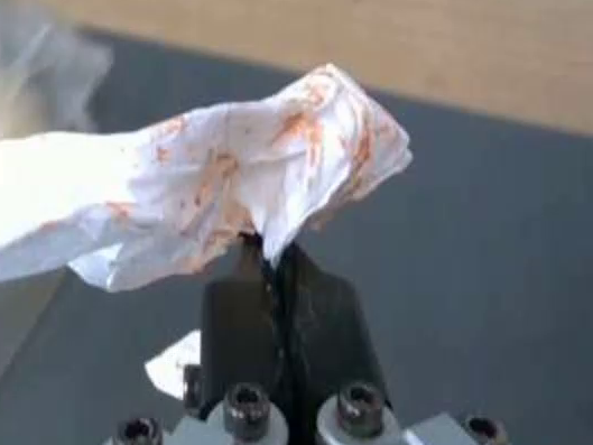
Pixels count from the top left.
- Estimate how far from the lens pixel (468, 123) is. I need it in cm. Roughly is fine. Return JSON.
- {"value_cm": 27}
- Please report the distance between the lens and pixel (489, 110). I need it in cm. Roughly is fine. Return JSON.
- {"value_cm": 28}
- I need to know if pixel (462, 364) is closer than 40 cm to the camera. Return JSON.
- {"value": true}
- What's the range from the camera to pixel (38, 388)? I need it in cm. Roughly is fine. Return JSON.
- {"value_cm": 18}
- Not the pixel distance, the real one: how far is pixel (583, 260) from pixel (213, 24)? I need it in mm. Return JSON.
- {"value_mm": 190}
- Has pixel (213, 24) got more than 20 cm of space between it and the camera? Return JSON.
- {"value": true}
